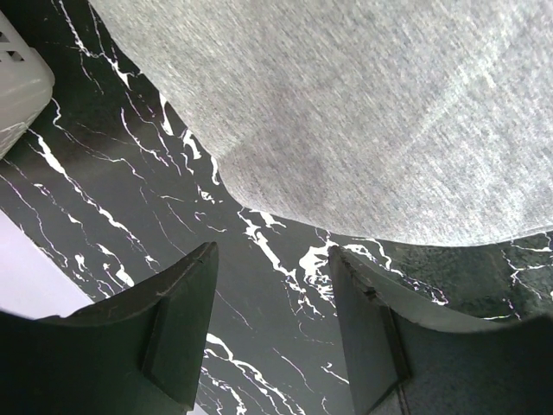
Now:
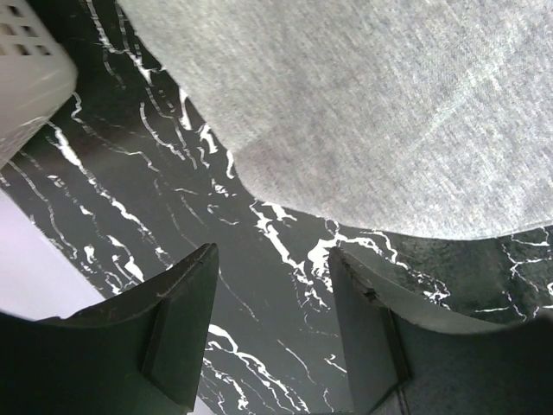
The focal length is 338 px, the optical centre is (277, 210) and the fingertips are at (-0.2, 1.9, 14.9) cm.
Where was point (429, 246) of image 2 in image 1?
[425, 253]
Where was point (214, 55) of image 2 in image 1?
[192, 57]
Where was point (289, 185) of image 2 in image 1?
[274, 192]
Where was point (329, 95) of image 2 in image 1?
[313, 96]
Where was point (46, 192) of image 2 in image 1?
[33, 200]
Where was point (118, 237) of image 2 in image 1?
[107, 245]
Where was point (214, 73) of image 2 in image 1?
[193, 76]
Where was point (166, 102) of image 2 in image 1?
[146, 107]
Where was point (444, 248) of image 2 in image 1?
[440, 255]
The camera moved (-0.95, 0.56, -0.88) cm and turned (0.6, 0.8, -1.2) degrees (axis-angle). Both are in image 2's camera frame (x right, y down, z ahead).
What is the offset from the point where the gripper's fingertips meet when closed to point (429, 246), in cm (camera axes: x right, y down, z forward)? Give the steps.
In image 1: (425, 253)
Lens distortion: small
Without the rotation = (425, 253) rotated by (-0.6, -0.8, 1.2) degrees = (419, 259)
Disparity in y = 259 - 246 = 13 px
Pixels from centre = 259 - 210 = 49 px
Depth = (focal length * move down - pixels from centre * move ahead) / disparity = (338 * 0.56 - 49 * (-0.88)) / 13 = (189.28 - (-43.12)) / 13 = 232.4 / 13 = 17.9 cm
Right of the camera = (x - centre x) * depth / focal length = (429 - 277) * 17.9 / 338 = 8.0 cm
Down from the camera = (y - centre y) * depth / focal length = (246 - 210) * 17.9 / 338 = 1.9 cm
Offset = (right, down, depth) - fingertips = (8.0, 1.9, 17.9) - (-0.2, 1.9, 14.9) = (8.2, 0.0, 3.0) cm
Would the fingertips close on that exact spot? no
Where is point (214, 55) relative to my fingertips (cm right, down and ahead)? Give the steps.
In image 1: (192, 57)
Lens distortion: small
Without the rotation = (192, 57) rotated by (-0.6, -0.8, 1.2) degrees = (191, 59)
Disparity in x = 191 - 214 = -23 px
Pixels from centre = 191 - 277 = -86 px
Depth = (focal length * move right - pixels from centre * move ahead) / disparity = (338 * (-0.95) - (-86) * (-0.88)) / (-23) = (-321.1 - 75.68) / (-23) = -396.78 / (-23) = 17.3 cm
Right of the camera = (x - centre x) * depth / focal length = (214 - 277) * 17.3 / 338 = -3.2 cm
Down from the camera = (y - centre y) * depth / focal length = (55 - 210) * 17.3 / 338 = -7.9 cm
Offset = (right, down, depth) - fingertips = (-3.2, -7.9, 17.3) - (-0.2, 1.9, 14.9) = (-3.0, -9.8, 2.4) cm
Would the fingertips close on that exact spot? no
